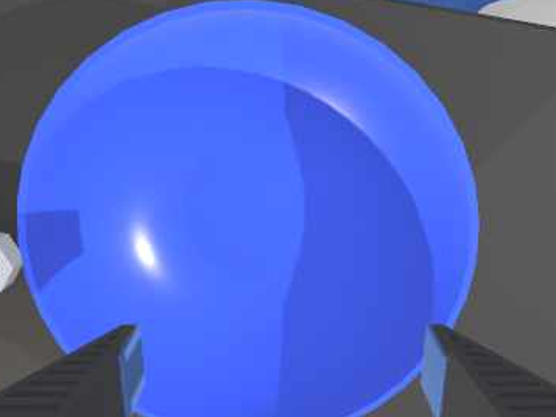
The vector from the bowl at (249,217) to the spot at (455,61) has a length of 4.5 inches.
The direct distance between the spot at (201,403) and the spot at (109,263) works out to 3.0 inches.
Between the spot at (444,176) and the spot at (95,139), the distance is 5.5 inches.
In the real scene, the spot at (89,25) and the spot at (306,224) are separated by 5.1 inches, point to point.
